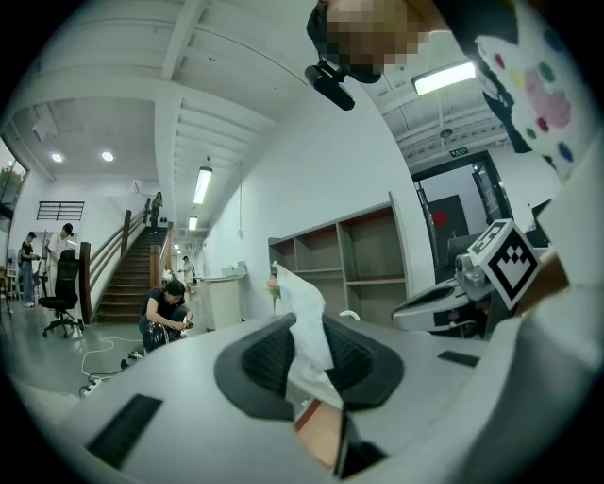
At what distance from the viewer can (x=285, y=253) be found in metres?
1.115

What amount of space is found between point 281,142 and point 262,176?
43.2 centimetres

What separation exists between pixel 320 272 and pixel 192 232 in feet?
14.842

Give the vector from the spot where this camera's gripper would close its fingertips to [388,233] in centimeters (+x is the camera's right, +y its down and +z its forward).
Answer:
(37.0, -9.0, 47.5)

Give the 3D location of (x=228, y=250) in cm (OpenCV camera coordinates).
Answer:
(-130.9, 17.1, 229.6)

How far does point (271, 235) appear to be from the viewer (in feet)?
4.269

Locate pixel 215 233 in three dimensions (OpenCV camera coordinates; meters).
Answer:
(-2.280, -0.210, 3.312)

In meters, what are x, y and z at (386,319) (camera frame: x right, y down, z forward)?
(0.381, 0.361, 0.557)

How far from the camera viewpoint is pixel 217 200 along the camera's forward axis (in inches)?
127.84

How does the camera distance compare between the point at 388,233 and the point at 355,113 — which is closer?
the point at 388,233

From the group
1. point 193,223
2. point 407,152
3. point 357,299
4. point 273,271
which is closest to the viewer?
point 357,299

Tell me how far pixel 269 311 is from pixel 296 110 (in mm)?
2025

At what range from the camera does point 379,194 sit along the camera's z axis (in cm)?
61.2

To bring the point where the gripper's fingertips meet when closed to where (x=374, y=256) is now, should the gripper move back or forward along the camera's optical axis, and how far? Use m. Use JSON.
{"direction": "forward", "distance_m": 0.518}

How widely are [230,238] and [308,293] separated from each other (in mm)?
2509

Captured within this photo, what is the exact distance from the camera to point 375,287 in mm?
612

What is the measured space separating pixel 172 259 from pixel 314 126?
466.2cm

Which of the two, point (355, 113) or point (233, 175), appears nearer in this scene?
point (355, 113)

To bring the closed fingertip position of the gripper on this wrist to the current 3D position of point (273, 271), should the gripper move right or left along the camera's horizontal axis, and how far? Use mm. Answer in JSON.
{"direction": "left", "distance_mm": 239}

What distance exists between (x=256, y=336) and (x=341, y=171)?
875mm

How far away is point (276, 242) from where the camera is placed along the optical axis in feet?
3.325

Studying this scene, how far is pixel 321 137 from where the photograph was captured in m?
0.887

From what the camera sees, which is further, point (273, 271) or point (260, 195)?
point (260, 195)

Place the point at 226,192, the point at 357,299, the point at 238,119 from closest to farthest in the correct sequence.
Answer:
the point at 357,299 < the point at 238,119 < the point at 226,192

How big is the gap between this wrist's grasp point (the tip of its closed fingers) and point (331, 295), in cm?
74.9

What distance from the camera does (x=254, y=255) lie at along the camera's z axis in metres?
1.556

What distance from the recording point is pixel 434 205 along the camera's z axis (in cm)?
246.0
